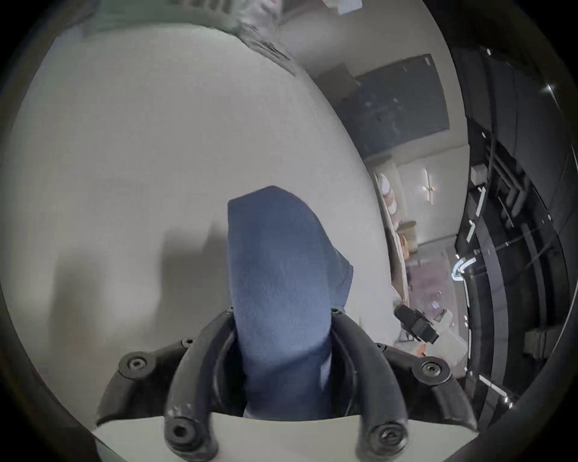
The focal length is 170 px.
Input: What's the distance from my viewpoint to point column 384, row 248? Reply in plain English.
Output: The camera's distance to point column 384, row 248 comes out to 1.01 m.
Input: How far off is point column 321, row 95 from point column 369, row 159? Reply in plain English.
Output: Taking depth into account, point column 369, row 159 and point column 321, row 95 are 2.54 m apart.
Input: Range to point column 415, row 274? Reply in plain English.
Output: The camera depth at point column 415, row 274 is 6.06 m.
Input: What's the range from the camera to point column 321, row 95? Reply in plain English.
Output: The depth of point column 321, row 95 is 0.81 m.
